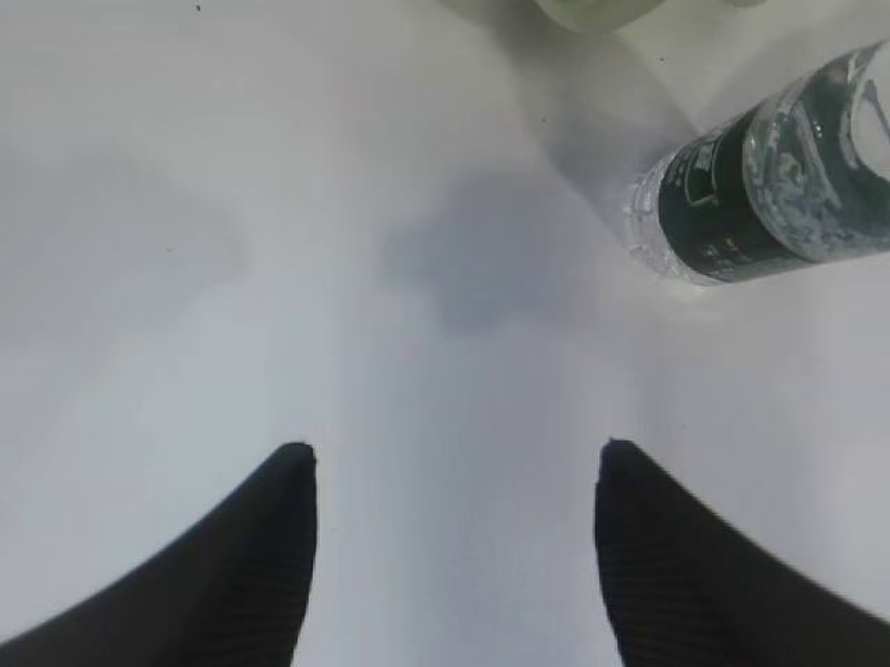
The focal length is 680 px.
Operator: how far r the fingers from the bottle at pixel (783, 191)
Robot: approx. 5.2 inches
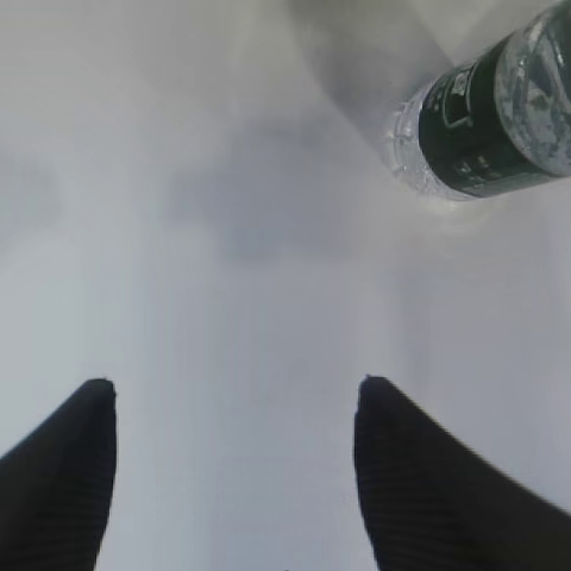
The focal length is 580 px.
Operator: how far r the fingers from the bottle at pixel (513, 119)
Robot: approx. 5.5 inches
